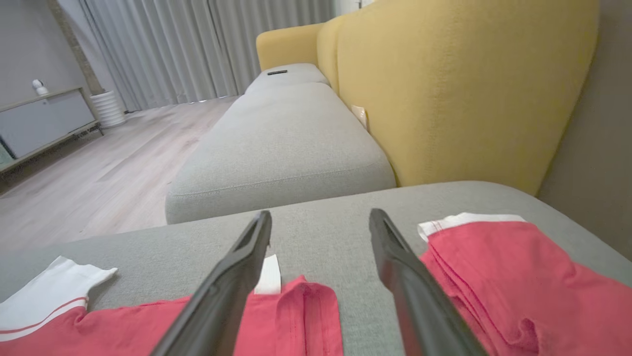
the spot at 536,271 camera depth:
196 millimeters.
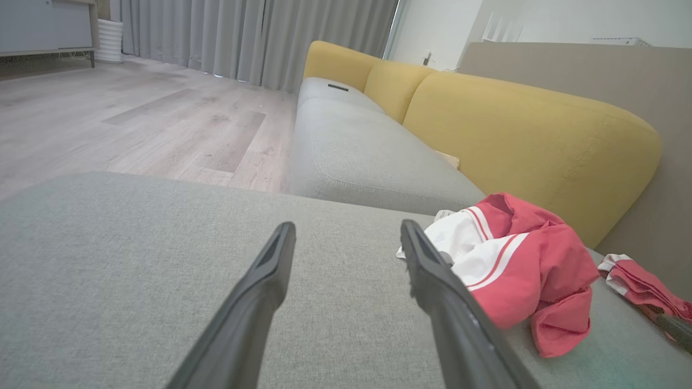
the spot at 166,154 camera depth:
1213 millimeters.
